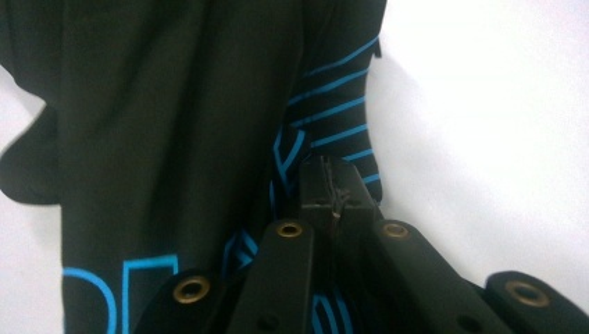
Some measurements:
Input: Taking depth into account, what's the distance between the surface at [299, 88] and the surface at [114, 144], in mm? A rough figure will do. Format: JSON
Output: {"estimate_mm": 66}
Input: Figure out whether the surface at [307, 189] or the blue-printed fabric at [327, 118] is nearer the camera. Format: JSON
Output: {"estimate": "surface at [307, 189]"}
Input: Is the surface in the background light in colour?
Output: Yes, it is
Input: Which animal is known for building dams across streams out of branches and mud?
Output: The beaver
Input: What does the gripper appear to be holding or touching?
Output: A piece of dark fabric
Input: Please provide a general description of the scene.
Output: A black gripper with brass-coloured fittings reaches in from the bottom of the view toward a dark cloth item printed with bright blue lines. The cloth covers much of the left and centre of the image, with a plain white surface visible behind it.
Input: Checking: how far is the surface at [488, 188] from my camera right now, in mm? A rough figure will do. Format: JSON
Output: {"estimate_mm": 128}
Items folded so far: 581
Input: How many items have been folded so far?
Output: 581 items
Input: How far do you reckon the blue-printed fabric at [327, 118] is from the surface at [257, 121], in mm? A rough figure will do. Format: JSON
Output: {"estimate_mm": 42}
